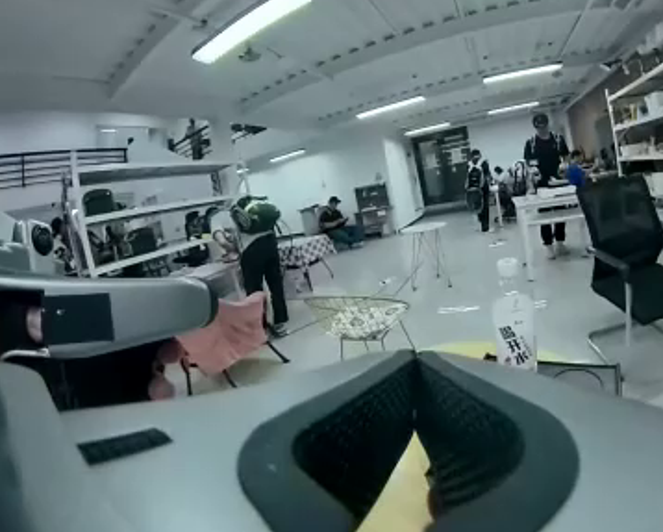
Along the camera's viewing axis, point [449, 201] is 15ft out.
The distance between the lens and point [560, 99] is 11ft.
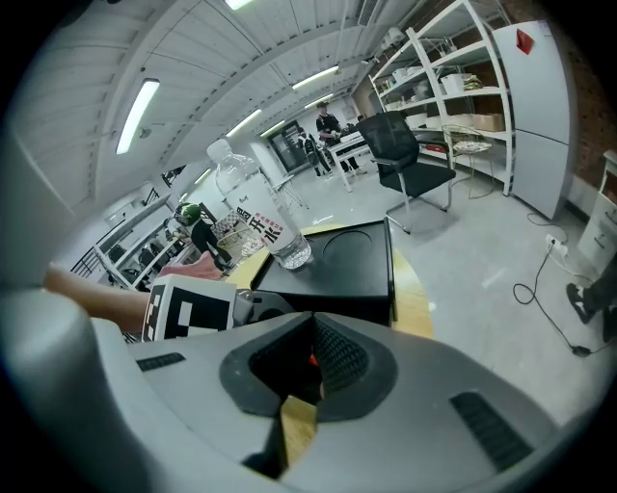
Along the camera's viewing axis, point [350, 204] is 7ft out.
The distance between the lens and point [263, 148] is 15ft.
